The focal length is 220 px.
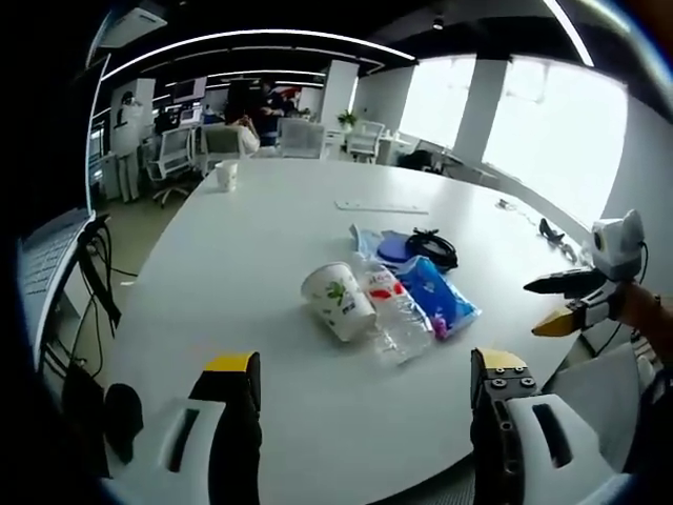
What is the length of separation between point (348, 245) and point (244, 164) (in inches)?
27.87

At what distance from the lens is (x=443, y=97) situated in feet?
9.285

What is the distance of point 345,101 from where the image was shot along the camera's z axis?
450.6 centimetres

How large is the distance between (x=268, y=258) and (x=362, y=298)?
195 mm

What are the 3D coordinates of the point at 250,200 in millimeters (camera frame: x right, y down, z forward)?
(-288, -157, 532)

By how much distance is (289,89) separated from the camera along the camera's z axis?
4444 millimetres

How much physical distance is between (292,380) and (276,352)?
0.131ft

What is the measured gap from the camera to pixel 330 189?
0.675 meters

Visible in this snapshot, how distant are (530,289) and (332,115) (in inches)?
225.56

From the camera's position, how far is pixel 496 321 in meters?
0.336

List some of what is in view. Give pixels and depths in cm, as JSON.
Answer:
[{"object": "paper cup", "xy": [339, 300], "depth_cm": 24.9}, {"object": "desk", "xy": [263, 210], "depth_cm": 49.5}, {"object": "plastic bottle", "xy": [398, 310], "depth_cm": 26.2}]

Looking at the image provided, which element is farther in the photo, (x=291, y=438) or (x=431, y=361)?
(x=431, y=361)

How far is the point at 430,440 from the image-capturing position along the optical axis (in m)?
0.171

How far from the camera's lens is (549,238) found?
0.875 metres

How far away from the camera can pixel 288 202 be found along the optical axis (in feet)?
1.817

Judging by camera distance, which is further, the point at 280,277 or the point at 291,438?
the point at 280,277

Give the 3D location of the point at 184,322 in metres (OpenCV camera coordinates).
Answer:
(-0.233, 0.085, 0.221)

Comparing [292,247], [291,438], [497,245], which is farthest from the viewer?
[497,245]
